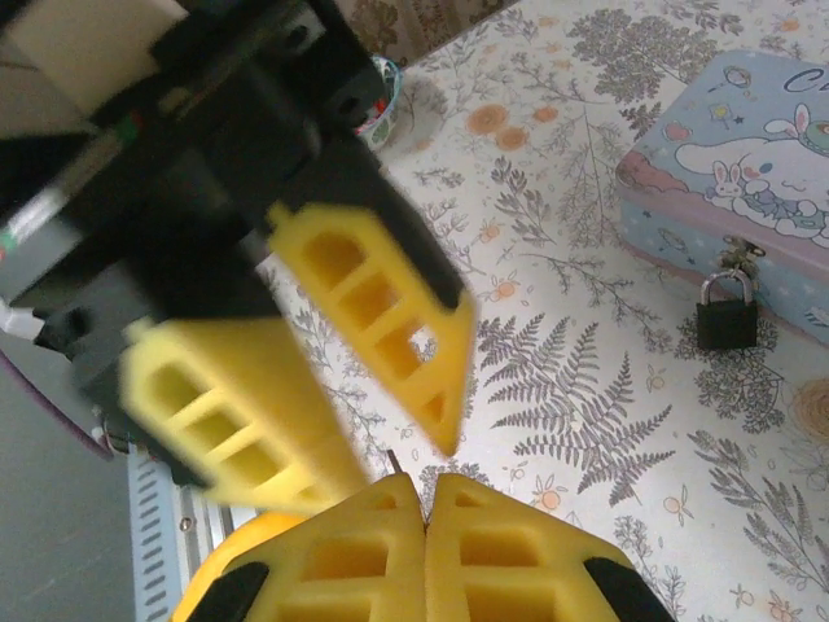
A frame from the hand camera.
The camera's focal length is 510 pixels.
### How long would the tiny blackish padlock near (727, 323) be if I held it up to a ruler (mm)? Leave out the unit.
48

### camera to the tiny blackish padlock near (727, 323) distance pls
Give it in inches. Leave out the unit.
11.8

